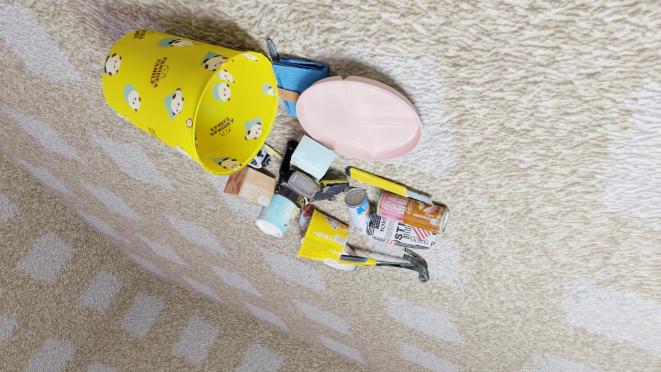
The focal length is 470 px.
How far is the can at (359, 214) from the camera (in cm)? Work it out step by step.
Endpoints: (352, 188), (367, 235)
Real span ≈ 11.7 cm
Span in the image = √((367 - 352)² + (235 - 188)²) = 49 px
Depth = focal length · real span / span in the image = 470 · 11.7 / 49 = 112.2 cm
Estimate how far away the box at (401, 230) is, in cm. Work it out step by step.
Endpoints: (368, 222), (434, 244)
Real span ≈ 16.3 cm
Span in the image = √((434 - 368)² + (244 - 222)²) = 70 px
Depth = focal length · real span / span in the image = 470 · 16.3 / 70 = 109.4 cm
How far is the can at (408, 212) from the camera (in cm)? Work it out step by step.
Endpoints: (378, 202), (447, 222)
Real span ≈ 15.6 cm
Span in the image = √((447 - 378)² + (222 - 202)²) = 72 px
Depth = focal length · real span / span in the image = 470 · 15.6 / 72 = 101.8 cm
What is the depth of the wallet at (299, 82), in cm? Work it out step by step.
Endpoints: (295, 58), (295, 117)
Real span ≈ 10.7 cm
Span in the image = 117 - 58 = 59 px
Depth = focal length · real span / span in the image = 470 · 10.7 / 59 = 85.2 cm
